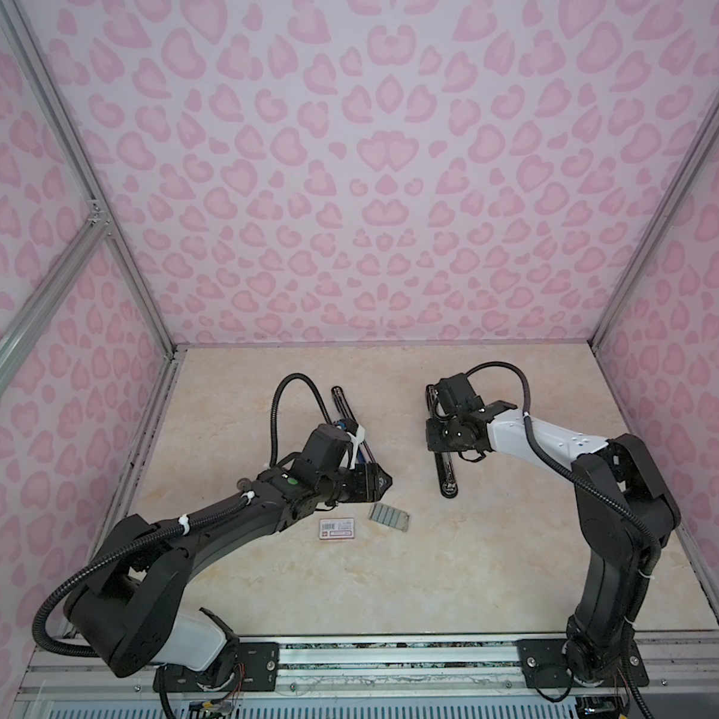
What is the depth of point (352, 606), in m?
0.815
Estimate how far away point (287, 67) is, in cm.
78.1
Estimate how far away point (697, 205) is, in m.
0.907
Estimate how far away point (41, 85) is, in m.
0.752
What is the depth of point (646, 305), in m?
1.074
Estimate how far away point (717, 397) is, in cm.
88.0
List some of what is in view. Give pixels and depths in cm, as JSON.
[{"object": "red white staple box", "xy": [329, 528], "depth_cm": 88.8}, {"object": "aluminium base rail", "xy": [293, 676], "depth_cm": 74.4}, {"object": "grey staple box tray", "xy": [389, 516], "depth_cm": 91.8}]
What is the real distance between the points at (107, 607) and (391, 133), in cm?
87.1
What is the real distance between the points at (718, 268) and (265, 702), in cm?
112.7
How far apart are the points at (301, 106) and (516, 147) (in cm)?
42.2
